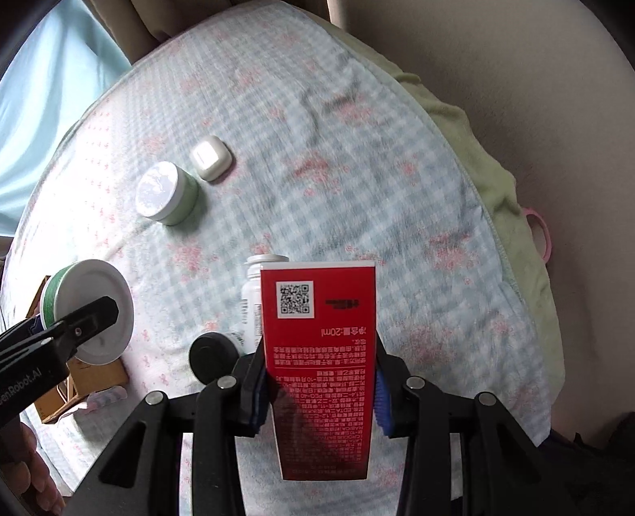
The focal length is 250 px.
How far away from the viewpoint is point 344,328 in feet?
0.269

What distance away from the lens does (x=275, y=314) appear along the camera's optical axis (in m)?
0.081

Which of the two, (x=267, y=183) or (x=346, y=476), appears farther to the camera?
(x=267, y=183)

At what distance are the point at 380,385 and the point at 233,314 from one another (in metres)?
0.190

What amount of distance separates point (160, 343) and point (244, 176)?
23.1 centimetres

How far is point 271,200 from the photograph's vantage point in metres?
0.232

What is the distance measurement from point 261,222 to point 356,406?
0.188 m

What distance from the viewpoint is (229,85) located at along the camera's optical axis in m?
0.276

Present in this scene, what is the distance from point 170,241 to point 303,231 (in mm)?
178

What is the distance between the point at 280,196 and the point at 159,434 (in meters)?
0.213

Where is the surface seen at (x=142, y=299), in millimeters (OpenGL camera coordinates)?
(-238, -53, -275)

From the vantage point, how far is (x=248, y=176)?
9.55 inches

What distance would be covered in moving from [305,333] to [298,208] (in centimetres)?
15.9

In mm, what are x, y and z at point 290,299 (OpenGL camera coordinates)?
(-9, -14, -82)

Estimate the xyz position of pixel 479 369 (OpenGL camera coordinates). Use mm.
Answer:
(138, -93, -163)

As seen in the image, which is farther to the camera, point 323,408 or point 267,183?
point 267,183

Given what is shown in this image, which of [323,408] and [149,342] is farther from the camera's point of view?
[149,342]

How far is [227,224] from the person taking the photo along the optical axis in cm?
24.4

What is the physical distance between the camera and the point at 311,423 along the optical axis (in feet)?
0.269

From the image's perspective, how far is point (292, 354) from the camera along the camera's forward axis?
81 mm

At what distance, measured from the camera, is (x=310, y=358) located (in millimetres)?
81

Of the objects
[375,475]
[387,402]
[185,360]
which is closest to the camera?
[387,402]

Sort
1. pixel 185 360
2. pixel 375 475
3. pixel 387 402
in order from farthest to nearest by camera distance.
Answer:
pixel 185 360
pixel 375 475
pixel 387 402
